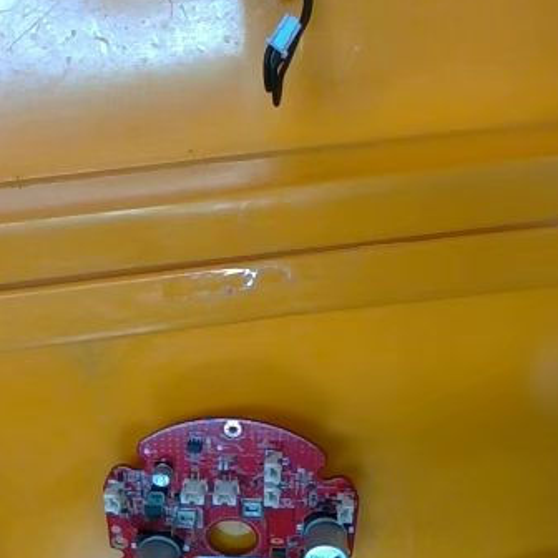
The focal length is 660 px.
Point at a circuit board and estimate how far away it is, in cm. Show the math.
Position in the image: (188, 485)
Edges: (105, 512), (356, 512)
Size in the image = 356 - 105 = 251 px
True size: about 8.9 cm
Distance from the camera = focal length * true size / size in the image = 660 * 8.9 / 251 = 23.4 cm
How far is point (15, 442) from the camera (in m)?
0.24
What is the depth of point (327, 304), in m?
0.16
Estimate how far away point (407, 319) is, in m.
0.23
